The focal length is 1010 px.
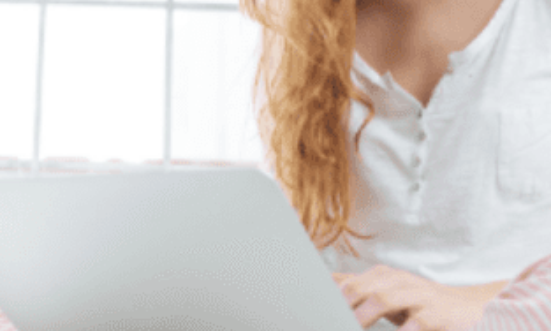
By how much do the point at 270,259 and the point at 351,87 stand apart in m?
0.61

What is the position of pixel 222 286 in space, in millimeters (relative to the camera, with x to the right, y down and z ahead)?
(-30, 67, 567)

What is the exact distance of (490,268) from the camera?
0.99 metres

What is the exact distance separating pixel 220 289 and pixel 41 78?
2.40 m

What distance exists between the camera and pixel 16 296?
718 millimetres

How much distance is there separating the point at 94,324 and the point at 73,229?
0.34 ft

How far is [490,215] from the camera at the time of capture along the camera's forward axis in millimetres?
1011

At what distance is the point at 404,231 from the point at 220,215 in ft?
1.80

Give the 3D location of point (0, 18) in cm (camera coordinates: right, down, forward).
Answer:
(-80, -43, 285)

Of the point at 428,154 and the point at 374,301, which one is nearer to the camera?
the point at 374,301

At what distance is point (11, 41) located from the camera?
285cm

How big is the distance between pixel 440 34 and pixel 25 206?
615 millimetres

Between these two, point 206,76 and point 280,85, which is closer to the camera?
point 280,85

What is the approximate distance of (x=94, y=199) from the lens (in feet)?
1.84

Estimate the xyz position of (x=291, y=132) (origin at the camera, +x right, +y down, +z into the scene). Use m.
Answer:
(0.02, -0.04, 1.16)

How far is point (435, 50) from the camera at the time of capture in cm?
110

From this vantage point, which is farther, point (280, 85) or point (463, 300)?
point (280, 85)

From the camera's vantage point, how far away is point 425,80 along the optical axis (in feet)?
3.60

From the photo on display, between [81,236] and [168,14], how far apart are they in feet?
7.90

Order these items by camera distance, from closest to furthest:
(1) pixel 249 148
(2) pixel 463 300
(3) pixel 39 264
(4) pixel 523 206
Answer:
(3) pixel 39 264
(2) pixel 463 300
(4) pixel 523 206
(1) pixel 249 148

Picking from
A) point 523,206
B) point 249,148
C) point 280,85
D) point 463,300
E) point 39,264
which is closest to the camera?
point 39,264

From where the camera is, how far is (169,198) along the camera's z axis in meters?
0.53

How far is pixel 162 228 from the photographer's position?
547 mm
